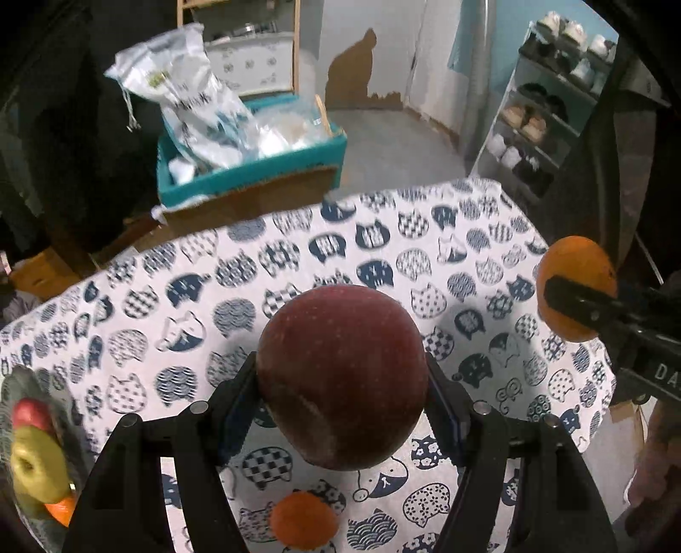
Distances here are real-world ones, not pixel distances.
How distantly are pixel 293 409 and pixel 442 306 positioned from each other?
222 mm

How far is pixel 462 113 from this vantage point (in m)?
1.181

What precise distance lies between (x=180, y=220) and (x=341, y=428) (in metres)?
0.439

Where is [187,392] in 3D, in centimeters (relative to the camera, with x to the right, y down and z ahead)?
(-12.7, 8.8, 17.9)

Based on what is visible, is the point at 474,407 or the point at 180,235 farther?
the point at 180,235

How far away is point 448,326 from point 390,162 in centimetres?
101.0

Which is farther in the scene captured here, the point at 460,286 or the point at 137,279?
the point at 460,286

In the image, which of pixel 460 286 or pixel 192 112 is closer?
pixel 460 286

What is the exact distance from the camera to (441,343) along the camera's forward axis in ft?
0.785

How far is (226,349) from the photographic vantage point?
0.681 ft

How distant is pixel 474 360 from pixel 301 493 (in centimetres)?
20.0

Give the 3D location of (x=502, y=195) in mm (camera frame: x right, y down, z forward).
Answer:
(257, -144, 335)

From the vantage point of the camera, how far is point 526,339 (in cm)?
24.2

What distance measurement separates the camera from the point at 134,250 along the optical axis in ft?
1.625

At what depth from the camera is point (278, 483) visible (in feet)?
0.512

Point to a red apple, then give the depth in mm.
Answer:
[342,376], 72 mm

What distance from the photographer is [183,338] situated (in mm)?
201

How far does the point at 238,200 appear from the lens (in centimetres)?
41.3

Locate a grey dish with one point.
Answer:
(17, 378)
